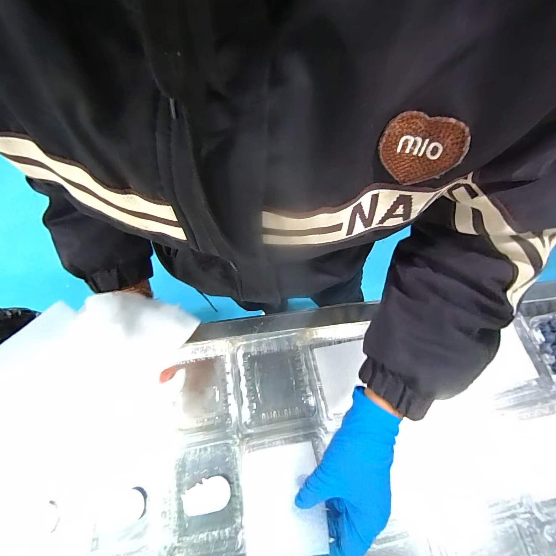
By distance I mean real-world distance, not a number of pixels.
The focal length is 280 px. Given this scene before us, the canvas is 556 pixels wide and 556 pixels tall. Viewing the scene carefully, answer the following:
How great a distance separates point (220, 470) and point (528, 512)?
0.40m

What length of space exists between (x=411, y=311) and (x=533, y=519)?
0.35 metres

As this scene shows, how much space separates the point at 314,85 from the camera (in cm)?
12.7

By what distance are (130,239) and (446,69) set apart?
13.75 inches

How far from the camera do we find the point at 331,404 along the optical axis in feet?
1.33

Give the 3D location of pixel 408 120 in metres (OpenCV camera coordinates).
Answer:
(0.064, -0.078, 0.139)

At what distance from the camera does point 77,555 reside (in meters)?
0.38

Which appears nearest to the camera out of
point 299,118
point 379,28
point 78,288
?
point 379,28

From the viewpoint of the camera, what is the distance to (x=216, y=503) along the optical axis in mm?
379

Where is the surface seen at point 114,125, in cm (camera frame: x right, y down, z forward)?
(-7.7, -7.2, 13.3)

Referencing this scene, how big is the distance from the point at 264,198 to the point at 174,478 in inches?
16.86

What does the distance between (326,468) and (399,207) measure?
23.8 cm

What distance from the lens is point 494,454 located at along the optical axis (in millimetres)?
396

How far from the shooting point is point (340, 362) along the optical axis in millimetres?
438

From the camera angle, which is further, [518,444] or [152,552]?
[518,444]

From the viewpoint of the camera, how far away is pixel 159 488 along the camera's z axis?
1.287 feet

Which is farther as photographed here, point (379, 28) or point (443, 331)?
point (443, 331)

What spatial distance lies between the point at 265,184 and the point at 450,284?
202 millimetres

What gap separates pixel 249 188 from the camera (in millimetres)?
149

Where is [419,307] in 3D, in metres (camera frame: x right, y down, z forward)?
(0.132, 0.027, 0.264)

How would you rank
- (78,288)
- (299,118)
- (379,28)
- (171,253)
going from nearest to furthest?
(379,28)
(299,118)
(171,253)
(78,288)

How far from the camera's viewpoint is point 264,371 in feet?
1.45

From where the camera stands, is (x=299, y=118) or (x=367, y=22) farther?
(x=299, y=118)
